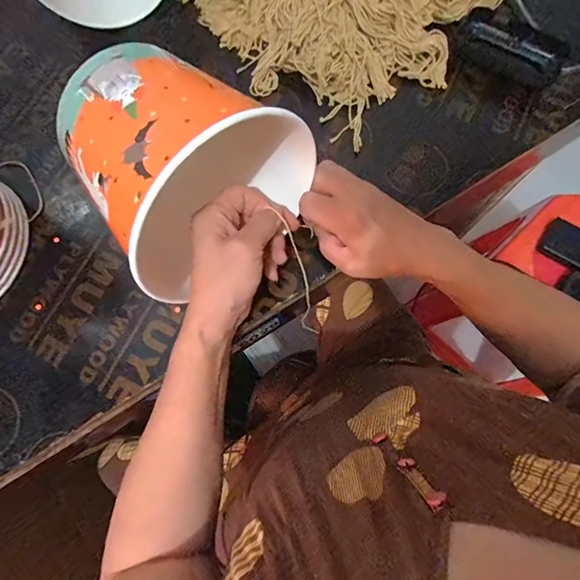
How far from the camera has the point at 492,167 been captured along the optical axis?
14.27 inches

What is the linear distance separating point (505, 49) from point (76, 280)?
1.667 ft

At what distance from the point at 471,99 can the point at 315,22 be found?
0.589 feet

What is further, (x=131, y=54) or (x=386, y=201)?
(x=386, y=201)

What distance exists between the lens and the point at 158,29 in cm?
42.1

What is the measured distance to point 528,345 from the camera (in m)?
0.323

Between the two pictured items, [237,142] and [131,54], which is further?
[237,142]

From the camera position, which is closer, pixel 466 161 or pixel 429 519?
pixel 429 519

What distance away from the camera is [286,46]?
36.8 cm

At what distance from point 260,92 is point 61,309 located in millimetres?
303

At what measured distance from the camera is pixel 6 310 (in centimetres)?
35.0

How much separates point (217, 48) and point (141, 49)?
0.187 m

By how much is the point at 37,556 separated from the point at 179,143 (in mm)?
583

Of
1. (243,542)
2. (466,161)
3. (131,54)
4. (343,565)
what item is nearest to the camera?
(343,565)

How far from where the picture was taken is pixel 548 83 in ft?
1.223

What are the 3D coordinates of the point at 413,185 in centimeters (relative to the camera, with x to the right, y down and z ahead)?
(12.5, -10.6, 36.2)

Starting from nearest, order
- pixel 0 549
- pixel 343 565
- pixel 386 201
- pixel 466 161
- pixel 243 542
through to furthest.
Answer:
pixel 343 565 < pixel 243 542 < pixel 386 201 < pixel 466 161 < pixel 0 549

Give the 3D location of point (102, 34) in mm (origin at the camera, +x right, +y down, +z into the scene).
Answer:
(-217, -297, 414)

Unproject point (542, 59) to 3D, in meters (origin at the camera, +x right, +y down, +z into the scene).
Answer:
(0.267, -0.244, 0.378)

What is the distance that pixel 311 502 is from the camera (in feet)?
0.731

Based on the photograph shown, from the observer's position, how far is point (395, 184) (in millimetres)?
364

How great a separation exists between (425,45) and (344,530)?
0.439 meters

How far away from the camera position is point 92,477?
58.1 cm
